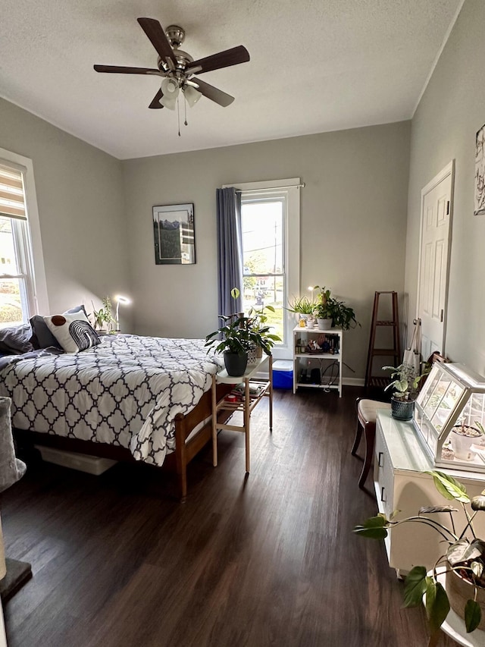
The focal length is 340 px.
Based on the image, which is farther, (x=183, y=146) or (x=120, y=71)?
(x=183, y=146)

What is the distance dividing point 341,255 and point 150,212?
267 cm

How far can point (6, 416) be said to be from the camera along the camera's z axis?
156 centimetres

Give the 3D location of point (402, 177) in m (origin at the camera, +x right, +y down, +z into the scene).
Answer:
(1.77, -1.62, 3.77)

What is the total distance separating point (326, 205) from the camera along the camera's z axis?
4.06m

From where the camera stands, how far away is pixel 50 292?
359 centimetres

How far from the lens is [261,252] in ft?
14.4

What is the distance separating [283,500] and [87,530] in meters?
1.15

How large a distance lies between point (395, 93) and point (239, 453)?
349 centimetres

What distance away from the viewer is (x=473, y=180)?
1.88 m

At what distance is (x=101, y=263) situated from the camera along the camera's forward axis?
4355mm

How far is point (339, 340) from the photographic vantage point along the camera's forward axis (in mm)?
3885

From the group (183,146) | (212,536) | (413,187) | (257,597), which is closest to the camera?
(257,597)

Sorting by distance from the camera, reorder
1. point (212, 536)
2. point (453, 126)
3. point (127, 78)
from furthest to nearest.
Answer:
point (127, 78) > point (453, 126) > point (212, 536)

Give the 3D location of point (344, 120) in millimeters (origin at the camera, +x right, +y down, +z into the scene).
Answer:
(1103, -2191, 3670)

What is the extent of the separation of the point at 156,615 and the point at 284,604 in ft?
1.78

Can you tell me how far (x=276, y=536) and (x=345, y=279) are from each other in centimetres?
302

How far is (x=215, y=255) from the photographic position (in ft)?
14.9

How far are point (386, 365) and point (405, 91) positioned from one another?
9.05 feet

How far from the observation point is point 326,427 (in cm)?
311

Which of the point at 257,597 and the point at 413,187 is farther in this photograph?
the point at 413,187

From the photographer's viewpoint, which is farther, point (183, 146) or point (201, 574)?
point (183, 146)

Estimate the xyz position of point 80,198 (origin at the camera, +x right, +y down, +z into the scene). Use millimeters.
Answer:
(-1904, -1471, 3988)
